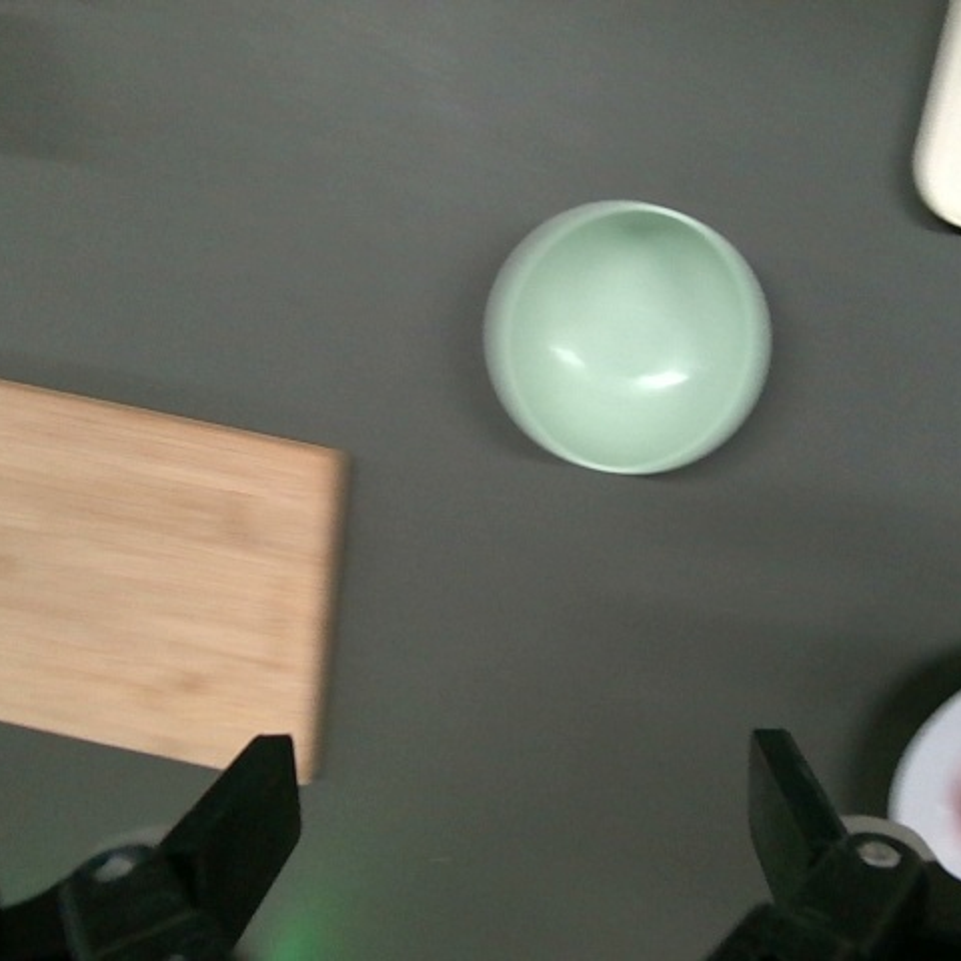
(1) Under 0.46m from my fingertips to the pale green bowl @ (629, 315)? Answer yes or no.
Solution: yes
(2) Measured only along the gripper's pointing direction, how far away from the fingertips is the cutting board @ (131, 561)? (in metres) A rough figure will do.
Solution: About 0.33m.
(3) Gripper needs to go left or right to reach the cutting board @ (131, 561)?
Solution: I'm going with left.
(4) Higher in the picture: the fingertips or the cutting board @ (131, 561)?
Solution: The cutting board @ (131, 561) is higher in the picture.
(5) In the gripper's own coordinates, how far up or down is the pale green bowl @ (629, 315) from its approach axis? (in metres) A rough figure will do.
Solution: Shift 0.13m up.
